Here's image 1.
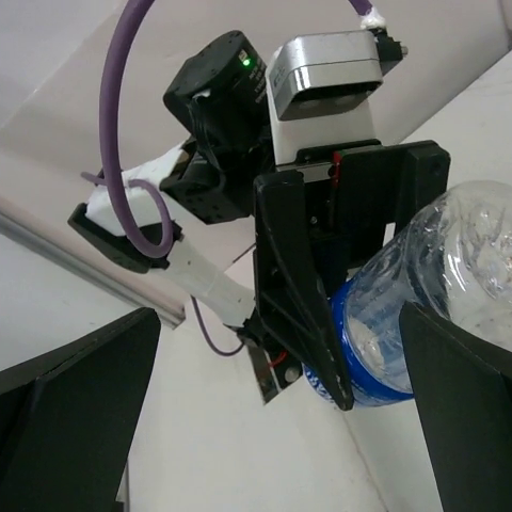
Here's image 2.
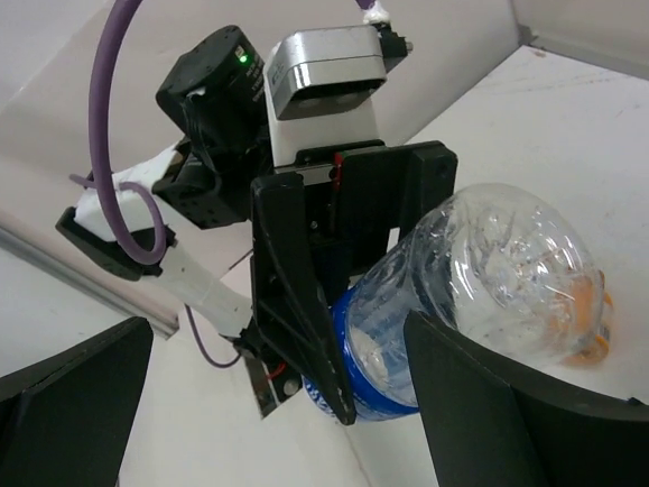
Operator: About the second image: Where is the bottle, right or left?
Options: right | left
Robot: right
